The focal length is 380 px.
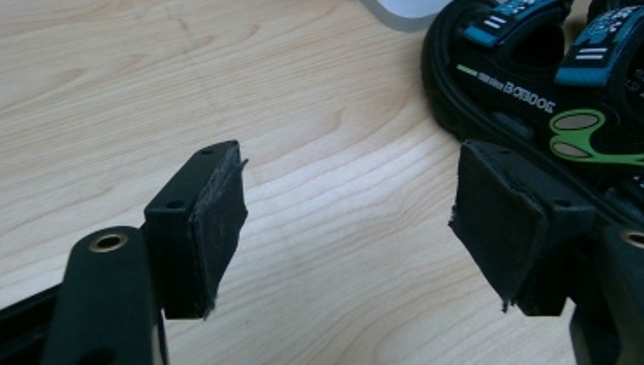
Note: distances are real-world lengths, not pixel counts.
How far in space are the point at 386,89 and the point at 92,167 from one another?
0.580 feet

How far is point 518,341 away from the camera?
16.7 centimetres

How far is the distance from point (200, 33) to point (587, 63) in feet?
0.75

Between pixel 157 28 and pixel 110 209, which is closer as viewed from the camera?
pixel 110 209

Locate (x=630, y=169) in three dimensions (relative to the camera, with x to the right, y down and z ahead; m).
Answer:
(0.136, -0.006, 0.162)

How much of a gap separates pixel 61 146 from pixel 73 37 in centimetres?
9.4

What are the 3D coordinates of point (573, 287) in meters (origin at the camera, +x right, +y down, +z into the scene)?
(0.051, 0.021, 0.076)

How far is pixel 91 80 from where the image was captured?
0.23 metres

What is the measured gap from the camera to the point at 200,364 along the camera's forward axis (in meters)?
0.15

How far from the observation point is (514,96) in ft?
0.62

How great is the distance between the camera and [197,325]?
0.527 feet

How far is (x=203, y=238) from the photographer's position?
7.8cm

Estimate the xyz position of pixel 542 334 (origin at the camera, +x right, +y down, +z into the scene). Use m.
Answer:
(0.100, 0.069, 0.169)

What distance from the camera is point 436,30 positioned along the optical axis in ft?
0.75

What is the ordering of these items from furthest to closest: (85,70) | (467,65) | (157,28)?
(157,28) → (85,70) → (467,65)

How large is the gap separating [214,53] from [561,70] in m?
0.20

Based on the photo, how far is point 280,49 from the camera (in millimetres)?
257

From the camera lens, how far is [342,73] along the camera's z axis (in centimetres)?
25.0

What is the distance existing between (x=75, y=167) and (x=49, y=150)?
0.065 feet

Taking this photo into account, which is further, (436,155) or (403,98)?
(403,98)

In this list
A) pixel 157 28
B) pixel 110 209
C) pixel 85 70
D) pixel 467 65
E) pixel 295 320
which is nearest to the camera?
pixel 295 320

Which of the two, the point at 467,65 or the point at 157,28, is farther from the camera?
the point at 157,28
